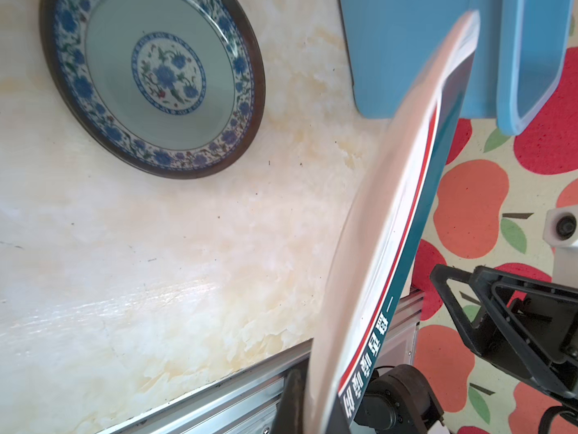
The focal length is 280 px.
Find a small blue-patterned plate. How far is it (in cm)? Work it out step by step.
Pixel: (154, 58)
Edge pixels: (55, 81), (264, 81)
Size in pixels = 264 − 55 = 209 px
Actual size ≈ 14.9 cm
Depth = focal length × actual size ÷ size in pixels = 280 × 14.9 ÷ 209 = 20.0 cm
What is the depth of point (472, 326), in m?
0.245
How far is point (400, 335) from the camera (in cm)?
59.6
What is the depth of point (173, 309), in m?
0.252
